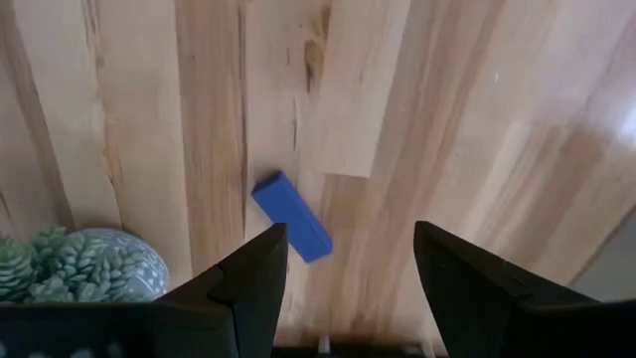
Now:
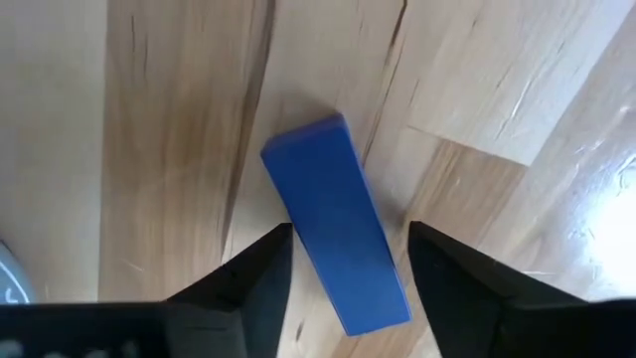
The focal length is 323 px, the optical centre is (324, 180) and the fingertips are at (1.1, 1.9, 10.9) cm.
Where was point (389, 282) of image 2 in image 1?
[317, 238]
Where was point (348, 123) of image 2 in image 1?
[285, 173]
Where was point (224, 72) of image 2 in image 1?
[230, 163]
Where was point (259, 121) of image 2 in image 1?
[249, 179]
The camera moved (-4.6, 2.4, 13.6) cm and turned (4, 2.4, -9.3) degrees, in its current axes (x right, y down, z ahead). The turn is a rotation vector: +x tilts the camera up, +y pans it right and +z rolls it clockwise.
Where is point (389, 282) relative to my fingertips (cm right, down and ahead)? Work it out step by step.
Same point in image 1: (317, 238)
Lens distortion: small
Corrected for the turn = (317, 238) rotated by (-4, -2.4, 9.3) degrees = (292, 259)
Parallax in x = 292 − 389 = -97 px
Pixels from centre = 292 − 324 = -32 px
Depth = (focal length × move right − pixels from centre × move ahead) / parallax = (323 × (-4.6) − (-32) × 13.6) / (-97) = (-1485.8 − (-435.2)) / (-97) = -1050.6 / (-97) = 10.8 cm
Right of the camera = (x − centre x) × depth / focal length = (389 − 324) × 10.8 / 323 = 2.2 cm
Down from the camera = (y − centre y) × depth / focal length = (282 − 180) × 10.8 / 323 = 3.4 cm
Offset = (right, down, depth) − fingertips = (2.2, 3.4, 10.8) − (1.1, 1.9, 10.9) = (1.1, 1.5, -0.1) cm
Between the fingers? maybe
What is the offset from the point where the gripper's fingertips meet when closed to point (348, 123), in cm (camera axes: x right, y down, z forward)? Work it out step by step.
Same point in image 1: (285, 173)
Lens distortion: small
Corrected for the turn = (285, 173) rotated by (-4, -2.4, 9.3) degrees = (271, 188)
Parallax in x = 271 − 348 = -77 px
Pixels from centre = 271 − 324 = -53 px
Depth = (focal length × move right − pixels from centre × move ahead) / parallax = (323 × (-4.6) − (-53) × 13.6) / (-77) = (-1485.8 − (-720.8)) / (-77) = -765 / (-77) = 9.9 cm
Right of the camera = (x − centre x) × depth / focal length = (348 − 324) × 9.9 / 323 = 0.7 cm
Down from the camera = (y − centre y) × depth / focal length = (123 − 180) × 9.9 / 323 = -1.7 cm
Offset = (right, down, depth) − fingertips = (0.7, -1.7, 9.9) − (1.1, 1.9, 10.9) = (-0.4, -3.6, -1.0) cm
Between the fingers? no
